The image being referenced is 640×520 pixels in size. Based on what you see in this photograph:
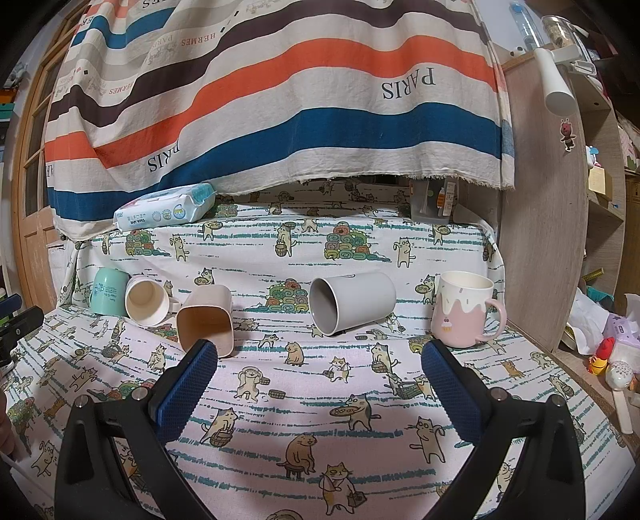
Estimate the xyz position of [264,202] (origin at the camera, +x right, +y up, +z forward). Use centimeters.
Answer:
(-12.4, 14.9, 52.1)

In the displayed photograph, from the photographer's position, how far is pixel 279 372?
0.25 m

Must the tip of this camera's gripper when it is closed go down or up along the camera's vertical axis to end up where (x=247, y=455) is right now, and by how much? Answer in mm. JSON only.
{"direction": "down", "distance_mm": 110}

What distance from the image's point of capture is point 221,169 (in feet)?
1.37

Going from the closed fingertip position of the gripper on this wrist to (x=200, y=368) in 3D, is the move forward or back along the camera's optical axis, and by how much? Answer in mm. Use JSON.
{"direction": "back", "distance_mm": 41}

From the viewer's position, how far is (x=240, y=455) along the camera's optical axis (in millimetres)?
146

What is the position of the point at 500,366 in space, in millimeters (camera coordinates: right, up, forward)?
(238, -127, 242)

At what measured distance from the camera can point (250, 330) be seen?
0.35m

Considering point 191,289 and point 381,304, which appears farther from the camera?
point 191,289

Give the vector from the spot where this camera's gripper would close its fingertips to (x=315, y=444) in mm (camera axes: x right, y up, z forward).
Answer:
(-6, -104, 33)

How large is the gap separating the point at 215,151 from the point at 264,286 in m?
0.27

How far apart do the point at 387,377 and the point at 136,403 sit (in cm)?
24.7

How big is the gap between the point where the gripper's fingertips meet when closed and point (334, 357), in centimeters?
17.6

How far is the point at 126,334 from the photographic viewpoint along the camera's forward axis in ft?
0.91

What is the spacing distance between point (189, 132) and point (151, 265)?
10.90 inches

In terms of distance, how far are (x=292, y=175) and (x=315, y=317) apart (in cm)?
22.5

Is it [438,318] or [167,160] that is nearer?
[438,318]

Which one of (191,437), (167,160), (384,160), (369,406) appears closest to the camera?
(191,437)

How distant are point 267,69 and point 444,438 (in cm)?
56.4

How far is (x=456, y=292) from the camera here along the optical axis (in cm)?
27.9

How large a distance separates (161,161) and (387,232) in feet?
1.69

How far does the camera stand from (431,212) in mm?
384

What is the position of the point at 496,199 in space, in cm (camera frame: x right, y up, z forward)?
(34.4, 13.7, 37.8)

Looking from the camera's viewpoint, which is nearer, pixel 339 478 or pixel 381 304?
pixel 339 478

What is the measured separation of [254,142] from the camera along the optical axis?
38.2 centimetres

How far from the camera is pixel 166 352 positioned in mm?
257

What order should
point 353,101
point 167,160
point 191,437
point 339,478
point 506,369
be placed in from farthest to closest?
1. point 167,160
2. point 353,101
3. point 506,369
4. point 191,437
5. point 339,478
